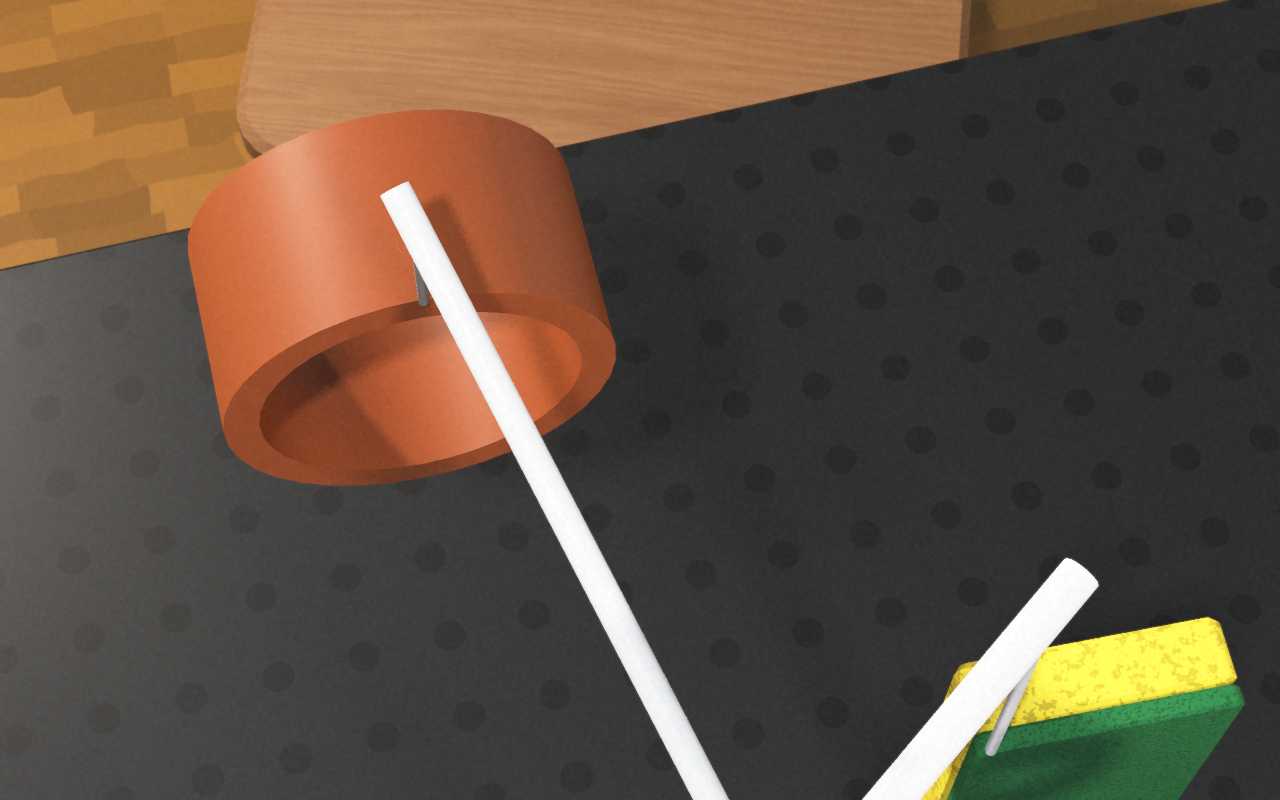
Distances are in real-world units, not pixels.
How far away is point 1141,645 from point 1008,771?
0.047 meters

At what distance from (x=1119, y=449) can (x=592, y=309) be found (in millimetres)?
423

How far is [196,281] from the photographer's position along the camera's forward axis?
1.976 feet

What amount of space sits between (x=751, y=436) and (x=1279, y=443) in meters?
0.197

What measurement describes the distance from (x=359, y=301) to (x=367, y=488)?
0.397 m

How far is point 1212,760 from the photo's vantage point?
2.992 feet

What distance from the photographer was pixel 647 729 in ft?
2.997

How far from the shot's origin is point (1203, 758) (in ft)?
2.298

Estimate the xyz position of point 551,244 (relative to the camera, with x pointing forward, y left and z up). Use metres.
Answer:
(0.584, 0.020, 0.035)

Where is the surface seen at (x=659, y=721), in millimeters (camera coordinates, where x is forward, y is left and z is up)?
(532, -4, -66)

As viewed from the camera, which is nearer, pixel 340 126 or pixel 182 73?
pixel 340 126

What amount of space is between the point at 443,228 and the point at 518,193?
0.078 feet

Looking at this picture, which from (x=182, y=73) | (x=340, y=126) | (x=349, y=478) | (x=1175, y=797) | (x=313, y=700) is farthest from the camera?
(x=182, y=73)

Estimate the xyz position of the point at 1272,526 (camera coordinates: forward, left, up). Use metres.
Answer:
(0.951, -0.232, -0.046)

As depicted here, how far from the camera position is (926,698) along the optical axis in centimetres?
92.0

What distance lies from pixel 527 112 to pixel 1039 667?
950 millimetres

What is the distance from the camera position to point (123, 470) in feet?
3.126

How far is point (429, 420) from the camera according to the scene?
2.098ft

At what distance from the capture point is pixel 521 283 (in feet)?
1.869

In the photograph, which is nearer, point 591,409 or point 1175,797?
point 1175,797

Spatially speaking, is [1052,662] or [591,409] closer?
[1052,662]

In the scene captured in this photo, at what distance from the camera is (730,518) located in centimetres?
94.9

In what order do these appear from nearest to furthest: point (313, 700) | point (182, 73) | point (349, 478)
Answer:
point (349, 478)
point (313, 700)
point (182, 73)
